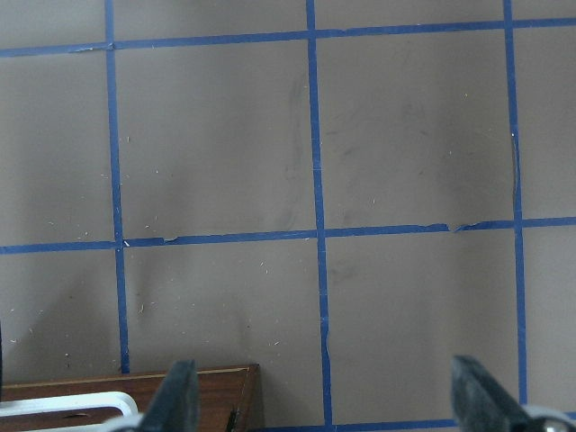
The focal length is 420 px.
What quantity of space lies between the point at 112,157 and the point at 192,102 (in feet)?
0.38

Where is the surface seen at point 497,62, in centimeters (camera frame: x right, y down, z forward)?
(24.9, -18.5, 49.9)

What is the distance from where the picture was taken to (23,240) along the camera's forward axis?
0.51 meters

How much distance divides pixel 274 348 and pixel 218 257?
0.13 metres

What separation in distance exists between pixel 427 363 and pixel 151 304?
1.120ft

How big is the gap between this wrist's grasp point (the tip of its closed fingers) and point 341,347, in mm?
364

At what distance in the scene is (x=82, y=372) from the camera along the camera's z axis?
508 millimetres

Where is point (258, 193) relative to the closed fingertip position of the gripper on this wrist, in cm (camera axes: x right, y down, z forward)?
(-4.9, -8.6, 34.3)

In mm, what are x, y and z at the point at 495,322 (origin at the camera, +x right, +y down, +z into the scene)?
(250, 128, 505)

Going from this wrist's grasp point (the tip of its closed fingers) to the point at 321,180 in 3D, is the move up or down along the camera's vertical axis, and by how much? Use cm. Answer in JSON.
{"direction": "up", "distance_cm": 10.2}

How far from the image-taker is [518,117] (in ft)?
1.64

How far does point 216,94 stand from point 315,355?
0.34 meters

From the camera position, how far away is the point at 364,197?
50.3cm

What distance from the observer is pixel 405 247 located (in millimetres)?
504

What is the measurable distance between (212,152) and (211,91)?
0.240ft

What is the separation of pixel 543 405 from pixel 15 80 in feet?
2.47

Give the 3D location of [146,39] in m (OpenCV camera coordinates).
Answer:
(-0.171, -0.213, 0.499)

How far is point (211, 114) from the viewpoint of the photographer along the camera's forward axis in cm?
50.1

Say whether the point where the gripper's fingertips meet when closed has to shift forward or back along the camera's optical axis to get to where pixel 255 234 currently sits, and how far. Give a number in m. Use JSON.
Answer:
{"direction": "forward", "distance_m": 0.344}

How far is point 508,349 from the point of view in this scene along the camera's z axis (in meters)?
0.51

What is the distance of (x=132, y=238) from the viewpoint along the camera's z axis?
1.657ft

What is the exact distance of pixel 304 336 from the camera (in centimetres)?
50.6
